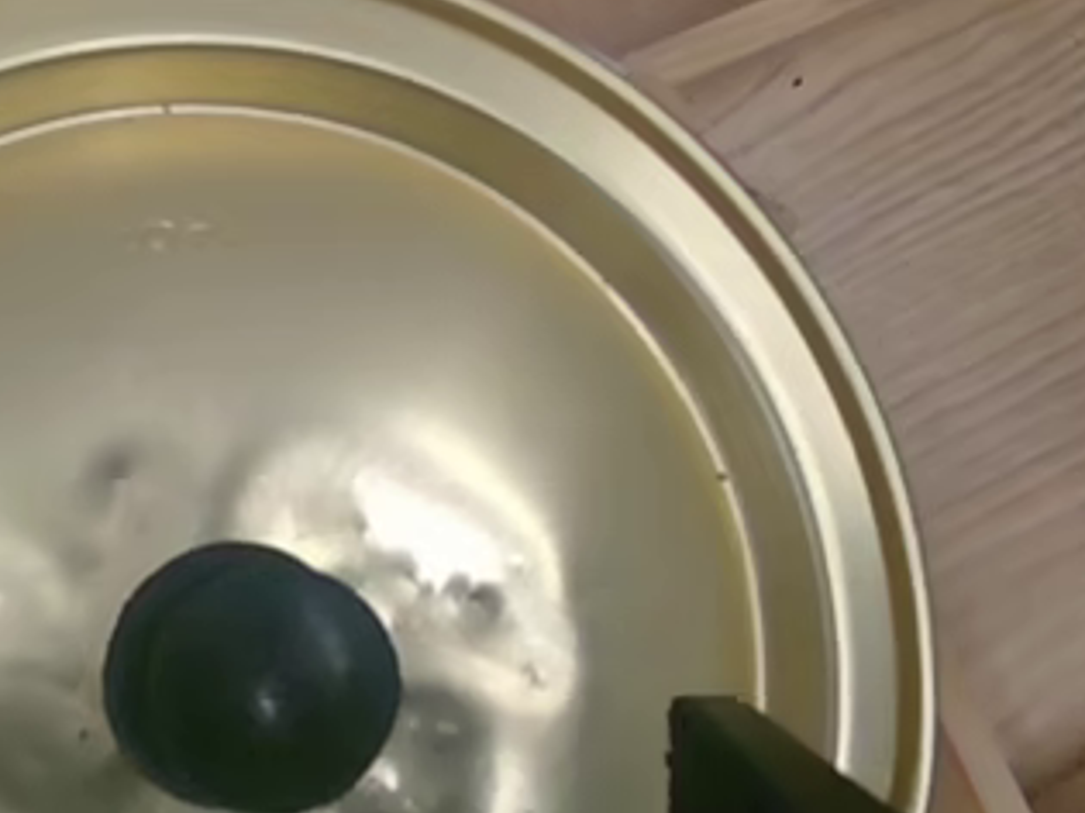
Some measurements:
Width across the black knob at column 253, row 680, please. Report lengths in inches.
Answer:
1.2
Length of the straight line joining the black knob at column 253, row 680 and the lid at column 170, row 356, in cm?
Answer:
4.7
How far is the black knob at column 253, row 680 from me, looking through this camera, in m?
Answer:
0.122
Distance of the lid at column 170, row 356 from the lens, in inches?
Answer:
6.1
